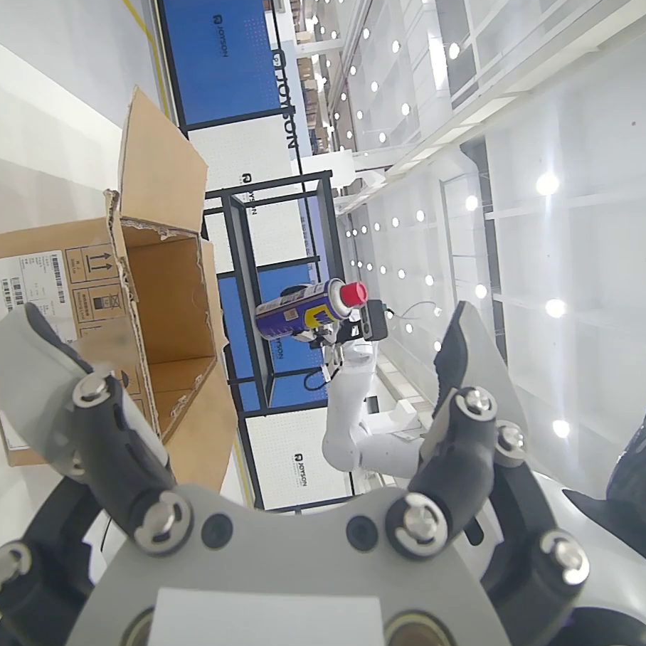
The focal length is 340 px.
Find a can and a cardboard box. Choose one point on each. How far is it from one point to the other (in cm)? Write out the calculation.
Can: pixel (329, 302), depth ≈ 49.9 cm
Cardboard box: pixel (126, 284), depth ≈ 31.1 cm
Gap across the image ≈ 20.7 cm
Depth gap = 49.9 - 31.1 = 18.8 cm
Total distance = √(gap across the image² + depth gap²) = √(20.7² + 18.8²) = 28.0 cm
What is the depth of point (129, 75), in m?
2.359
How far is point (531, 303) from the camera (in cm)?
415.1
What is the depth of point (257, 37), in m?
3.025
